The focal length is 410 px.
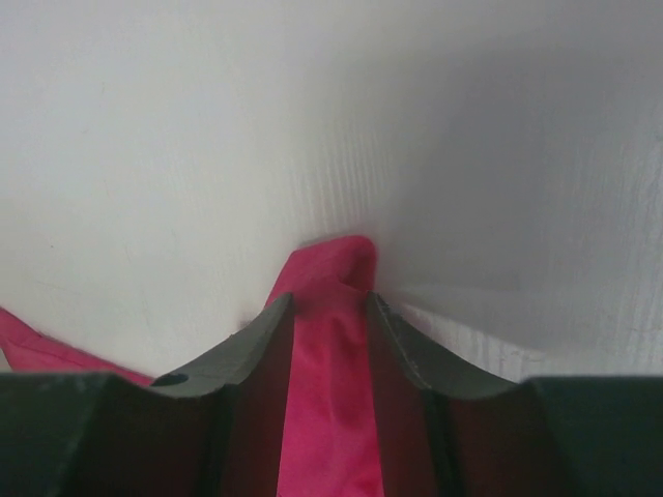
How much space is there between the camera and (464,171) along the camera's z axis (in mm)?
124

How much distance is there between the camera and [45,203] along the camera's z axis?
28.3cm

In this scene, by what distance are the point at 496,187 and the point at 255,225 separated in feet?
0.338

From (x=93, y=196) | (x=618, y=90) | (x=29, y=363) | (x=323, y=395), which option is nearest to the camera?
(x=618, y=90)

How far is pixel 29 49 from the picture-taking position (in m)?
0.225

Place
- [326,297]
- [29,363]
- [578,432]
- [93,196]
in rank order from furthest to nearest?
[29,363] → [93,196] → [326,297] → [578,432]

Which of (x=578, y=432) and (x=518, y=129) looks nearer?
(x=578, y=432)

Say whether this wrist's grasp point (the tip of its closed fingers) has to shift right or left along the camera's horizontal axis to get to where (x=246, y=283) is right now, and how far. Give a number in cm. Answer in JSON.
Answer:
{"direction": "left", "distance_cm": 4.1}

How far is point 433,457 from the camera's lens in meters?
0.065

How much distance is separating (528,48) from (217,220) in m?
0.143

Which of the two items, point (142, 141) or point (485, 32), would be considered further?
point (142, 141)

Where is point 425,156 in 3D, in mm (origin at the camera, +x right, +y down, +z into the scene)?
(30, -31, 129)

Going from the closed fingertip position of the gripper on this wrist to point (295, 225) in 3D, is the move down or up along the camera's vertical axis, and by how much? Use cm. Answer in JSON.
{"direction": "up", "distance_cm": 2.9}

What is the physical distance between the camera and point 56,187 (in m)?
0.266

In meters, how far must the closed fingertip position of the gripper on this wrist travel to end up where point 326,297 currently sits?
0.003

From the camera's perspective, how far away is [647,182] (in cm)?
10.1

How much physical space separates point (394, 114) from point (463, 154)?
0.026 m

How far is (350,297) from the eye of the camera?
0.492 ft

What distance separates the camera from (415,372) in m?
0.082

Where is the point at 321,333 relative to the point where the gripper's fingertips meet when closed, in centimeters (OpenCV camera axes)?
(-0.3, 1.4, 0.9)

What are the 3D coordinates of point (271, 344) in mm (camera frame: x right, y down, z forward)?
(-17, 25, 113)

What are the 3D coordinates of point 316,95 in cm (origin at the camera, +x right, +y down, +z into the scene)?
(-0.6, -5.5, 14.1)

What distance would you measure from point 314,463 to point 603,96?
18.6 cm

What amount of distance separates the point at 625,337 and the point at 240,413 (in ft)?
0.364

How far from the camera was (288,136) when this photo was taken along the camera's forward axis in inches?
6.05

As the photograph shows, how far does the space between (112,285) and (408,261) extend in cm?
21.9

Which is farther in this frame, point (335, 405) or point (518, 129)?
point (335, 405)
